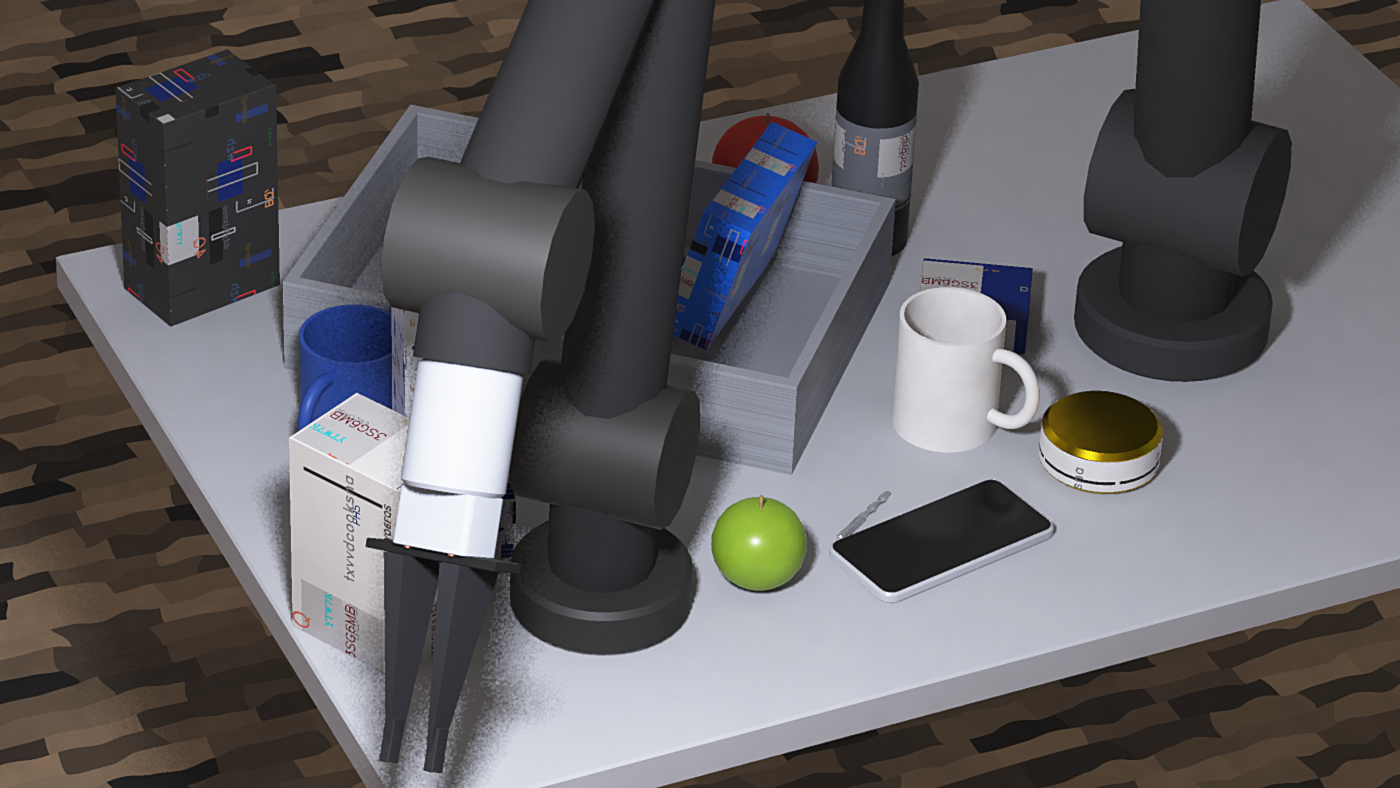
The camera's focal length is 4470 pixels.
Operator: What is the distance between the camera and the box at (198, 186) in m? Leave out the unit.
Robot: 3.20
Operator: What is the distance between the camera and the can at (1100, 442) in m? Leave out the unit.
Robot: 3.11
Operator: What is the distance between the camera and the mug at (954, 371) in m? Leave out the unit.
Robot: 3.12
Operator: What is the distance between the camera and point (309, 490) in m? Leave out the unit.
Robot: 2.89
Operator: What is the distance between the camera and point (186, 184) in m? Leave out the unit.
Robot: 3.19
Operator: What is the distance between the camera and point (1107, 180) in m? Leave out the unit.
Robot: 3.19
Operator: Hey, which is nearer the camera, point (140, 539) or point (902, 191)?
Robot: point (902, 191)
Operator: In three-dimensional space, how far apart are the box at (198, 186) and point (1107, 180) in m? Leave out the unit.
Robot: 0.65
